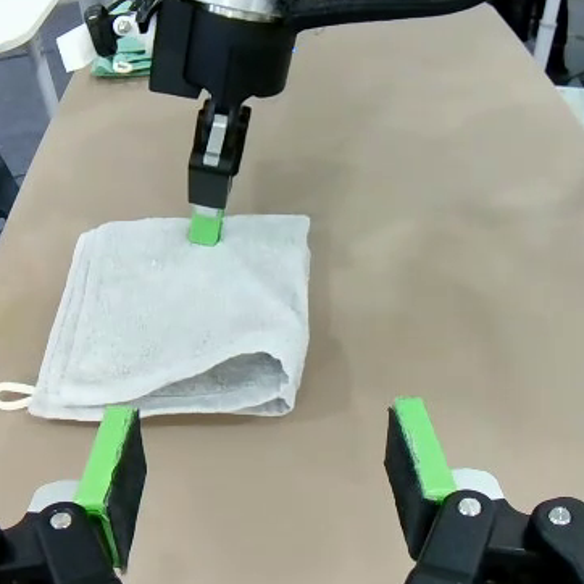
- Am I right that the folded cream-white towel located at <179, 308> is wider than 300 mm? Return a boolean.
- False
